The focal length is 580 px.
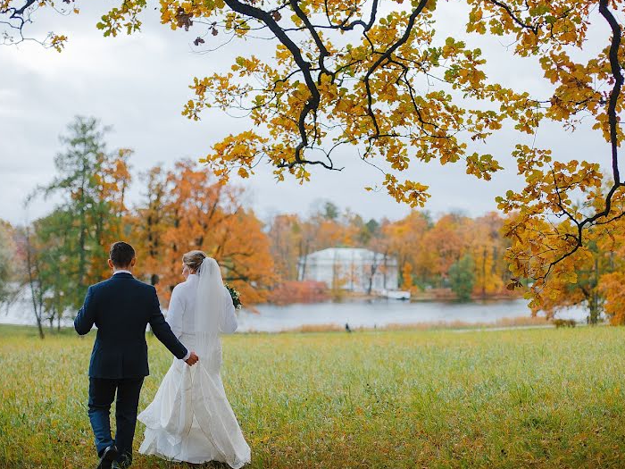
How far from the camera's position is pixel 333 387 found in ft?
30.2

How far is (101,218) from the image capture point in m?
31.4

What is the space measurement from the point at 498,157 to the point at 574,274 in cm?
168

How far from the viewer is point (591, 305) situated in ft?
108

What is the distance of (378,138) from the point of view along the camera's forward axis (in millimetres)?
7681

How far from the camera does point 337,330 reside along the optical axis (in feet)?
117

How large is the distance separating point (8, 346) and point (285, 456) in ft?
52.5

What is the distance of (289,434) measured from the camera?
22.1 ft

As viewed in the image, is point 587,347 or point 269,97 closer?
point 269,97

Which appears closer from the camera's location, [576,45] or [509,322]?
[576,45]

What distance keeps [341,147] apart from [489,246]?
57.7m

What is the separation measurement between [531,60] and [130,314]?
5793 millimetres

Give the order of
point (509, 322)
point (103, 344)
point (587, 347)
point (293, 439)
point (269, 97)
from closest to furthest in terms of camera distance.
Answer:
point (103, 344), point (293, 439), point (269, 97), point (587, 347), point (509, 322)

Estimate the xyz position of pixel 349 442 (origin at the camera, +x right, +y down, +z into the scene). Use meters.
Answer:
(0.41, 2.26, 6.33)

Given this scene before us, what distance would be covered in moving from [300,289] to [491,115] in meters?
59.2

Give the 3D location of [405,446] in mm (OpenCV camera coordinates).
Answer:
(981, 2220, 6076)

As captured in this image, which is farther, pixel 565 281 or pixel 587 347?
pixel 587 347

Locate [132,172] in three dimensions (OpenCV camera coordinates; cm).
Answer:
(-977, -336, 3227)

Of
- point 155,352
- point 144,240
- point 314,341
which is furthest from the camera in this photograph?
point 144,240

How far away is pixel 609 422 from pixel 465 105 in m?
4.17

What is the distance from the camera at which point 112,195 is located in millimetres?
31707

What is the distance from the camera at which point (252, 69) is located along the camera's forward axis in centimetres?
804

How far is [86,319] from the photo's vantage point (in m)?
5.31
